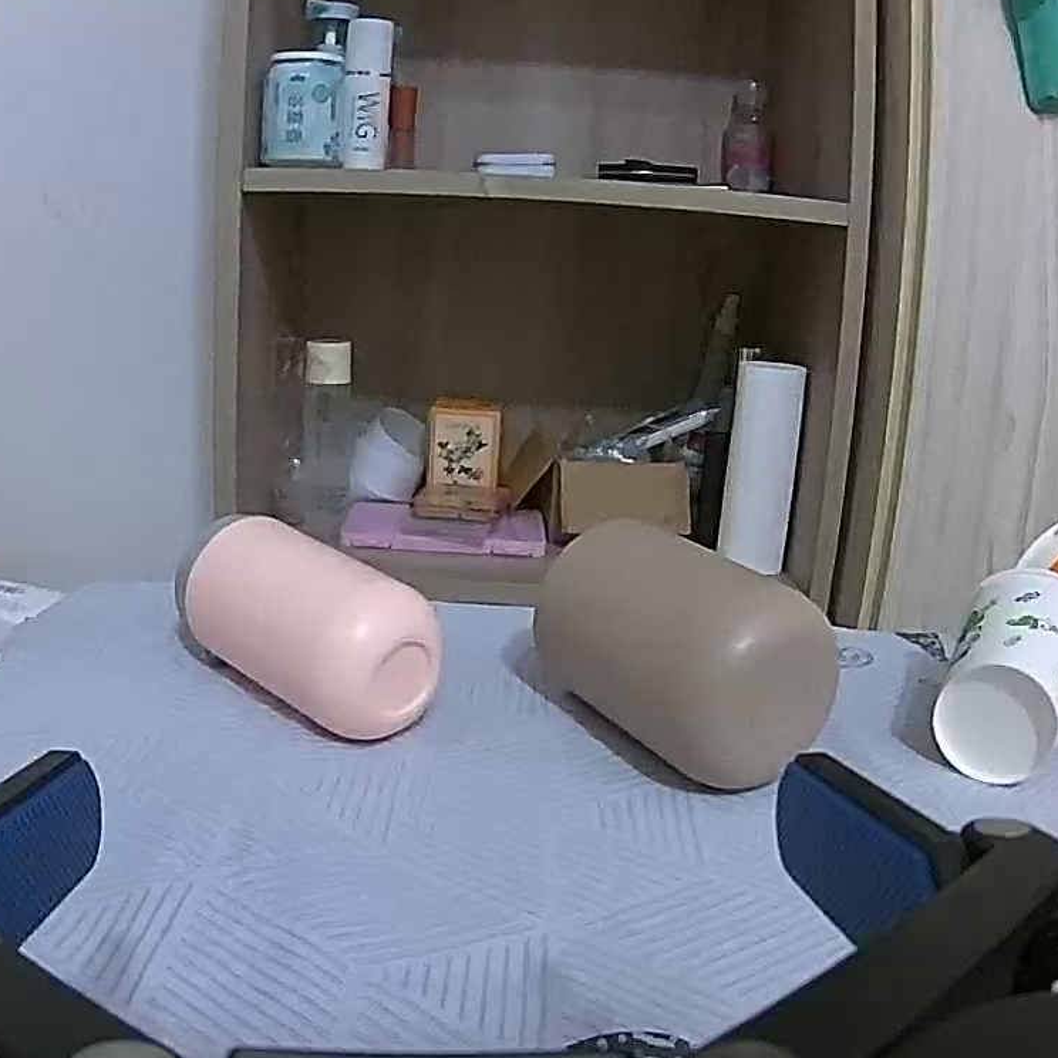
If a wiper moved leftward across the whole photo, which would it pass later, the white leaf-print paper cup at pixel column 1020, row 697 or the pink cup at pixel column 312, row 643? the pink cup
Starting at the taupe cup at pixel column 686, row 671 in the picture, which horizontal direction leads toward the pink cup at pixel column 312, row 643, right or left? left
